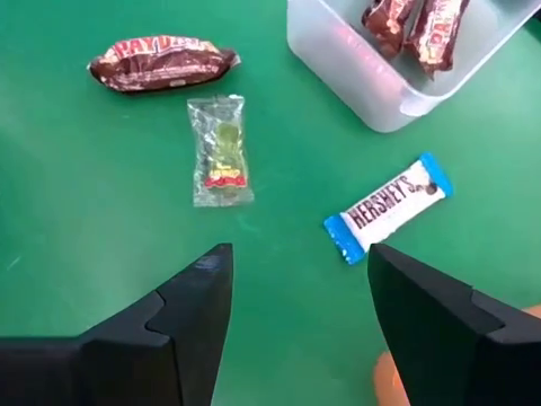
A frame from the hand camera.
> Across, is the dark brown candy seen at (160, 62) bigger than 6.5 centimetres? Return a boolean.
false
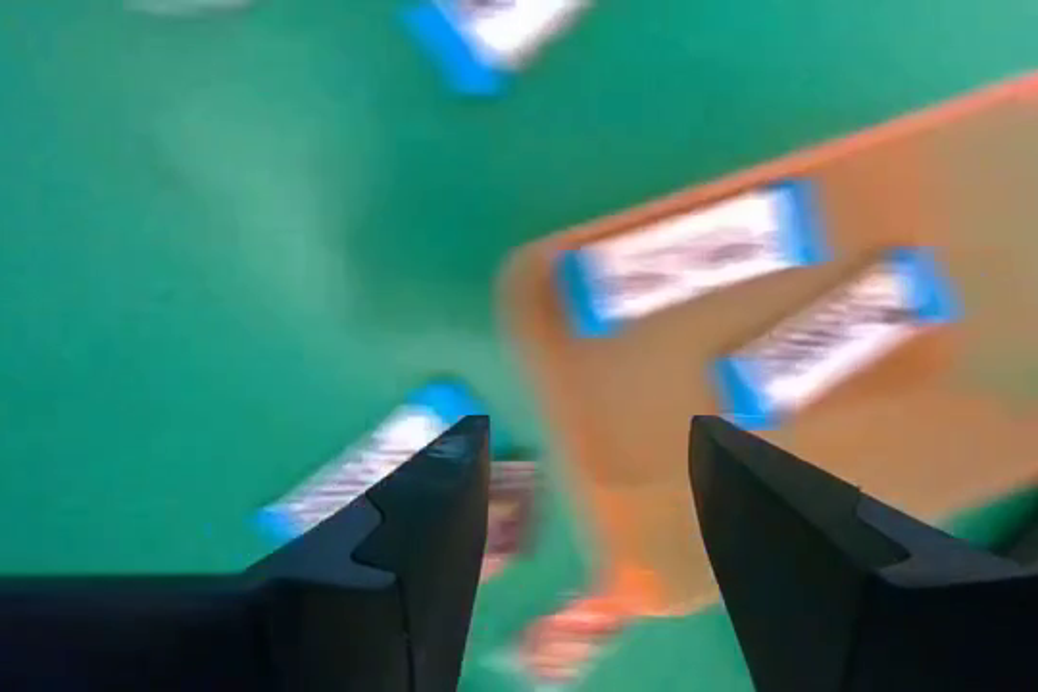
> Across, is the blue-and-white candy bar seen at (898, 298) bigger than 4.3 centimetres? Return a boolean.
false
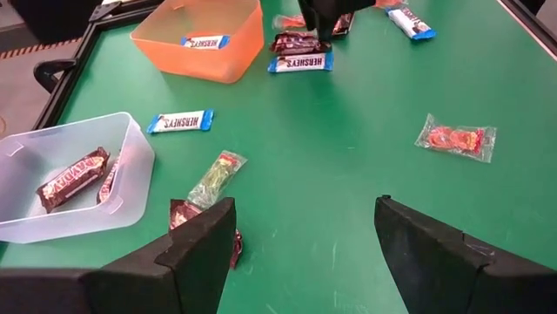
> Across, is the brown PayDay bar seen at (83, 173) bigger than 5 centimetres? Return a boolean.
false
